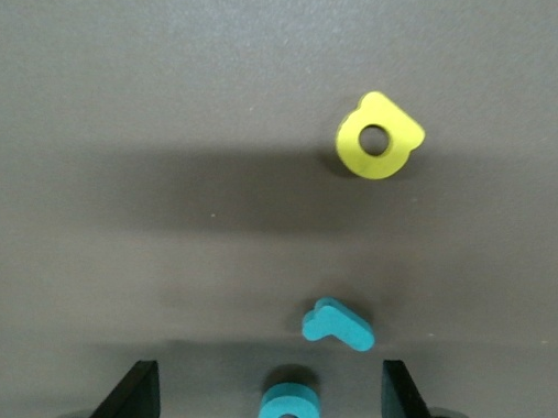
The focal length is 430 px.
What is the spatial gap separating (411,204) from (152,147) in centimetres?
9.2

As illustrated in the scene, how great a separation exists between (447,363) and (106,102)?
0.522 feet

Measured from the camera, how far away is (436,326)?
0.529 ft

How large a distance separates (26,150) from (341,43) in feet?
0.37

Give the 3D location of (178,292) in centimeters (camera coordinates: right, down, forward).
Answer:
(-3.8, 3.1, 16.2)

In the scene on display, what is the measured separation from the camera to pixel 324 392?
17.1 centimetres

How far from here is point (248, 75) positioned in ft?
0.46

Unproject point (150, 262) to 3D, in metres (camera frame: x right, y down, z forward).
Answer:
(-0.047, 0.020, 0.159)

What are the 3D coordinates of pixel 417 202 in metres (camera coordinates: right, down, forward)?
(0.049, -0.002, 0.149)

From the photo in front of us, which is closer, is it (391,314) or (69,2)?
(69,2)

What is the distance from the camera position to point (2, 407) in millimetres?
179

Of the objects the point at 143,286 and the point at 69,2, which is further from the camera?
the point at 143,286

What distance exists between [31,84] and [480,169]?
0.507ft

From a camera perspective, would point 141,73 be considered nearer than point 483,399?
Yes

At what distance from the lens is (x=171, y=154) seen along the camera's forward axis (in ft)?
0.49

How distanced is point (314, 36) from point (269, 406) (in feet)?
0.45

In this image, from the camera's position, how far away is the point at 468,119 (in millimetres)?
141

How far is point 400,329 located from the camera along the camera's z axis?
16.2 centimetres

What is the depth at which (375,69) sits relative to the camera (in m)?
0.14

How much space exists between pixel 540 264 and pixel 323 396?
3.88 inches

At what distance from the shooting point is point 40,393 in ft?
0.58
